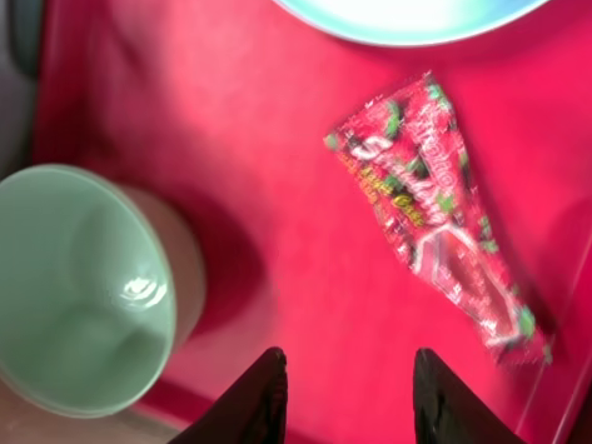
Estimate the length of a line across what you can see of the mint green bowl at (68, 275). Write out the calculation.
Actual size ~ 12.1 cm
Edge pixels: (60, 166), (76, 417)
Size in the image = sqrt((76 - 60)**2 + (417 - 166)**2) = 252 px
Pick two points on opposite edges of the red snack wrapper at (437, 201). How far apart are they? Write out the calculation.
Actual size ~ 14.2 cm
Edge pixels: (373, 100), (538, 360)
Size in the image = sqrt((538 - 373)**2 + (360 - 100)**2) = 308 px
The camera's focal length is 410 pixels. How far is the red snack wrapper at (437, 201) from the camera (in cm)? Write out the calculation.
Depth = focal length * actual size / size in the image = 410 * 14.2 / 308 = 18.9 cm
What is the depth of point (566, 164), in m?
0.18
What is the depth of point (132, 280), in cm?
23.1
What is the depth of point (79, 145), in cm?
22.9
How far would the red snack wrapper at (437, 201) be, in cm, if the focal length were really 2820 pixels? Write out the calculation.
Depth = focal length * actual size / size in the image = 2820 * 14.2 / 308 = 130.0 cm
